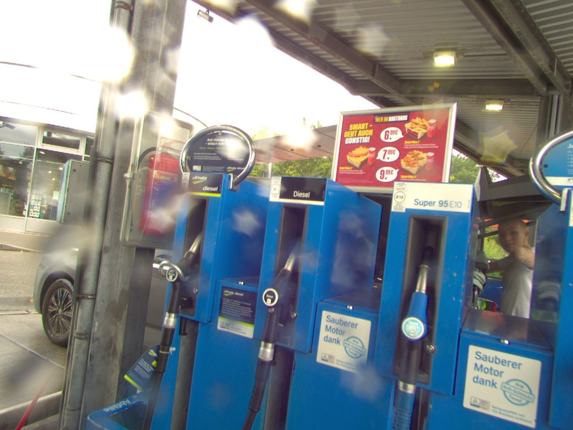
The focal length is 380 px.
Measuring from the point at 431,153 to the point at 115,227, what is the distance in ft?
5.14

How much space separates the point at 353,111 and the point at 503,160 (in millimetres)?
14301

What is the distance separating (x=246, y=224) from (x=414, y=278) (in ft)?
3.62

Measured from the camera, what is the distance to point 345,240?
1.31 metres

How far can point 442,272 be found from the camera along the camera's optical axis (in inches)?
87.7

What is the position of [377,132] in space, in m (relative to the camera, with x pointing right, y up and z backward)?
(0.32, 0.28, -1.34)

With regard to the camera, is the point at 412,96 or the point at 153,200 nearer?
the point at 412,96

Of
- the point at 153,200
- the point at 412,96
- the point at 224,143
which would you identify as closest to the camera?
the point at 412,96

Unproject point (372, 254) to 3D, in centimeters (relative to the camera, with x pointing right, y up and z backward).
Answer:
(37, -16, -163)

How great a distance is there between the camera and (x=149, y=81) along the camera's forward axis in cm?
197

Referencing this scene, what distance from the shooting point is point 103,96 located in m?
2.13

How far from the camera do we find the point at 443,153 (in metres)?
1.25

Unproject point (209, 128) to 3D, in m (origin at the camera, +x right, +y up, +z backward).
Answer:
(-0.27, 0.29, -1.31)

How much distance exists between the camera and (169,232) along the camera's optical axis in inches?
72.9

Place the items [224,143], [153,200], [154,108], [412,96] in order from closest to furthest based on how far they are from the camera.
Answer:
1. [412,96]
2. [224,143]
3. [153,200]
4. [154,108]

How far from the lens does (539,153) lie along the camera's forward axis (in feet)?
25.0

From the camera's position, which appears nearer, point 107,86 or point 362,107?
point 362,107

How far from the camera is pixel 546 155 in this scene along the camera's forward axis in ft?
24.7

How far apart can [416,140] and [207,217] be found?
0.82 metres

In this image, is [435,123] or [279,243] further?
[279,243]

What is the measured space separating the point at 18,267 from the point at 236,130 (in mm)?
8364

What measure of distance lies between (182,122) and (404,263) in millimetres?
1408

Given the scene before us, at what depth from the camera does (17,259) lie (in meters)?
8.54
